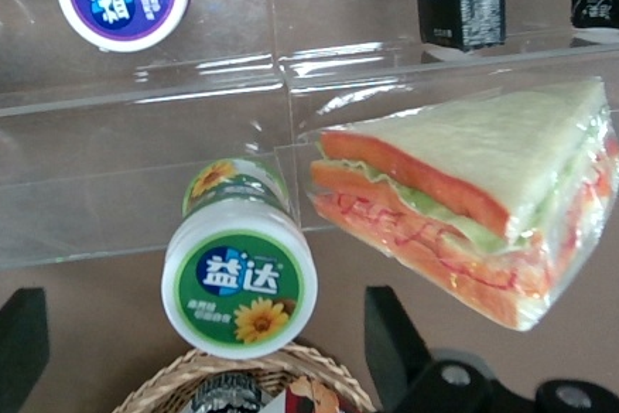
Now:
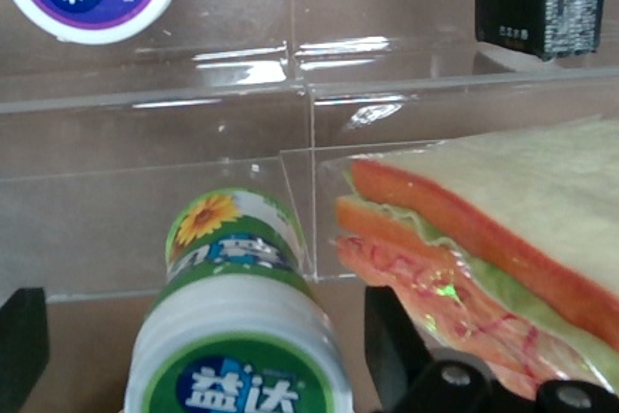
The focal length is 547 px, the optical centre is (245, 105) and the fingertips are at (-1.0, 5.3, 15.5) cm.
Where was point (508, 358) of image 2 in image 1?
[431, 255]
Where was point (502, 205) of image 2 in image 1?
[418, 146]
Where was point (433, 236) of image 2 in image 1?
[375, 175]
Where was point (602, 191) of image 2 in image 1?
[487, 133]
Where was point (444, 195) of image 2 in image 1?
[381, 145]
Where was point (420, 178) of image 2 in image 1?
[366, 136]
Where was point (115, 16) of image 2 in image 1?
[141, 30]
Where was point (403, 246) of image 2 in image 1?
[358, 188]
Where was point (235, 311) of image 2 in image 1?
[233, 217]
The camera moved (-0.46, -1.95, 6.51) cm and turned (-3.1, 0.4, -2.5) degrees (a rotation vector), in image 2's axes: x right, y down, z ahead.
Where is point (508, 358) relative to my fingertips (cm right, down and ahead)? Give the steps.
Match in image 1: (431, 255)
Lens distortion: small
With the camera's turn undone = (431, 255) rotated by (3.1, -0.4, 2.5) degrees = (418, 231)
Shift in y = 231 - 358 = -127 px
Pixels from centre = 231 - 105 = 126 px
Depth = (focal length × move down - pixels from centre × move ahead) / shift = (547 × (-1.95) - 126 × 6.51) / (-127) = (-1066.65 - 820.26) / (-127) = -1886.91 / (-127) = 14.9 cm
Right of the camera ≈ 7.3 cm
Down from the camera ≈ 7.0 cm
From the fingertips = (right, down, depth) - fingertips = (7.3, 7.0, 14.9) - (-1.0, 5.3, 15.5) = (8.3, 1.7, -0.6) cm
Between the fingers? no
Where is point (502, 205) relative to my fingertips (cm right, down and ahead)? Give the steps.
Match in image 1: (418, 146)
Lens distortion: small
With the camera's turn undone = (418, 146) rotated by (3.1, -0.4, 2.5) degrees = (412, 124)
Shift in x = 412 - 502 = -90 px
Pixels from centre = 412 - 245 = 167 px
Depth = (focal length × move right - pixels from centre × move ahead) / shift = (547 × (-0.46) - 167 × 6.51) / (-90) = (-251.62 - 1087.17) / (-90) = -1338.79 / (-90) = 14.9 cm
Right of the camera = (x - centre x) × depth / focal length = (502 - 245) × 14.9 / 547 = 7.0 cm
Down from the camera = (y - centre y) × depth / focal length = (205 - 105) × 14.9 / 547 = 2.7 cm
From the fingertips = (right, down, depth) - fingertips = (7.0, 2.7, 14.9) - (-1.0, 5.3, 15.5) = (8.0, -2.6, -0.6) cm
Between the fingers? no
